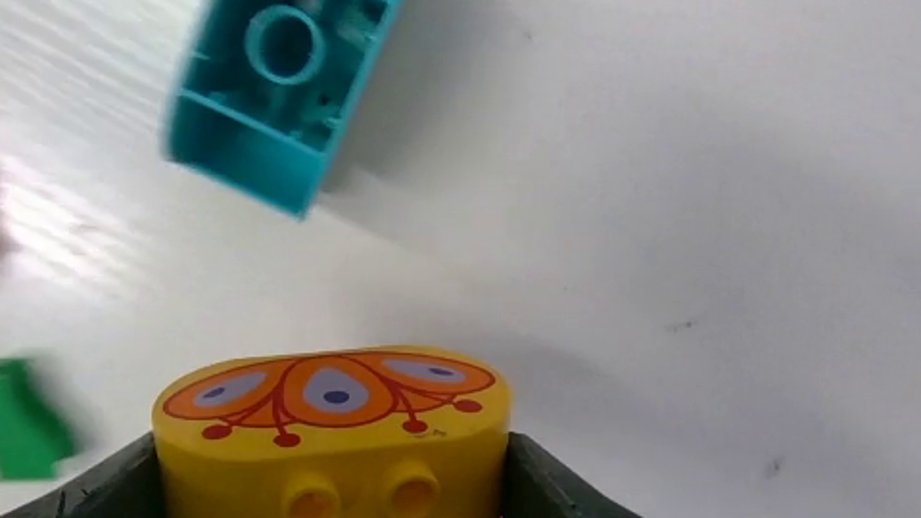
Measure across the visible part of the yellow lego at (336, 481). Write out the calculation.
Actual size ~ 5.5 cm
Edge pixels: (168, 496), (501, 468)
Size in pixels = sqrt((501 - 168)**2 + (496 - 468)**2) = 334 px
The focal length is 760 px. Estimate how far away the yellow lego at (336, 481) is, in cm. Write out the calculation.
Depth = focal length * actual size / size in pixels = 760 * 5.5 / 334 = 12.5 cm
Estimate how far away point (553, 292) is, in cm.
20.0
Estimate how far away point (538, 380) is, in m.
0.21
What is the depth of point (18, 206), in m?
0.20
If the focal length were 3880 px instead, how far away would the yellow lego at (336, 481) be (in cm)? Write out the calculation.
Depth = focal length * actual size / size in pixels = 3880 * 5.5 / 334 = 63.9 cm
